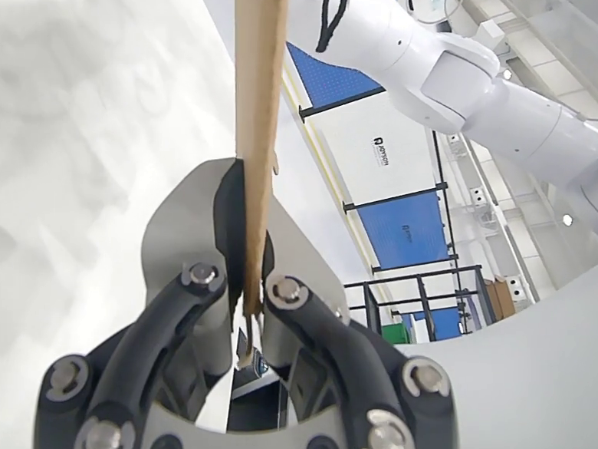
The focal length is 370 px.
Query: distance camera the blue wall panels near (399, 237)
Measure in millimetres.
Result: 3948
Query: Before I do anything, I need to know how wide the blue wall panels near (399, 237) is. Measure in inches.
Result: 30.5
